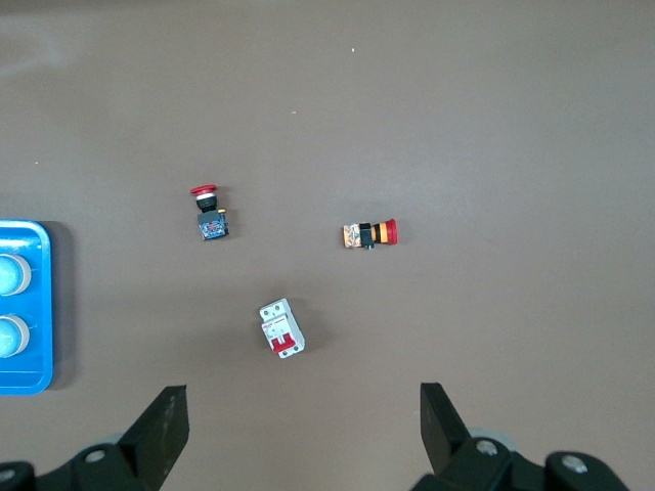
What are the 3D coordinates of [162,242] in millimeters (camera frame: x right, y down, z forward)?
(-257, -6, 607)

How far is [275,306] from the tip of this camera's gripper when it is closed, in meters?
0.41

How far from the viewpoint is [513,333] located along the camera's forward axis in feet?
1.97

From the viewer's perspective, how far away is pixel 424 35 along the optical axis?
1.918 feet

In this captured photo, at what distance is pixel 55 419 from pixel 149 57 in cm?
58.5

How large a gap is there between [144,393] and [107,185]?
32.8 cm

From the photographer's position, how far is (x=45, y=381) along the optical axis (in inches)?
23.15

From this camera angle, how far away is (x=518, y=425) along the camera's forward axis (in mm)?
606

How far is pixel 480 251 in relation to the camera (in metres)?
0.60

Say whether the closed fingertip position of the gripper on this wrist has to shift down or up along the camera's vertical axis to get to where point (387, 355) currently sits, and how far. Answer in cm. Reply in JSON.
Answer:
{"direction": "down", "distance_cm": 10.6}

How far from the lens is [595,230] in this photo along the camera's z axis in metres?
0.59

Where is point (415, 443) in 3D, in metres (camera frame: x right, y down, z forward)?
(0.132, 0.305, 0.611)

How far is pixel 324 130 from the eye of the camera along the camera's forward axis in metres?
0.59

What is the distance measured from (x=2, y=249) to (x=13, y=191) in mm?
91

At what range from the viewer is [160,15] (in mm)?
592

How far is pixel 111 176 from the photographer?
60.4cm

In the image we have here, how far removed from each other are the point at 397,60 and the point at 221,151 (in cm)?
29.7

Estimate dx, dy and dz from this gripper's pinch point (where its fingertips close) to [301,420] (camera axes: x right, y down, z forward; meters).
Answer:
(-0.033, 0.211, 0.449)

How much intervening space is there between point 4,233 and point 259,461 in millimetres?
530

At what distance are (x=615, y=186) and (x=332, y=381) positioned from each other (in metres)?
0.52

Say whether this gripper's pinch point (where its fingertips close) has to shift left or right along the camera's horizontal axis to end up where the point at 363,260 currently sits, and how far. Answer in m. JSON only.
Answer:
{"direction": "right", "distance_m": 0.062}

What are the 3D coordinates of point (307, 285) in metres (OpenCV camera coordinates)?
(-0.034, 0.059, 0.605)
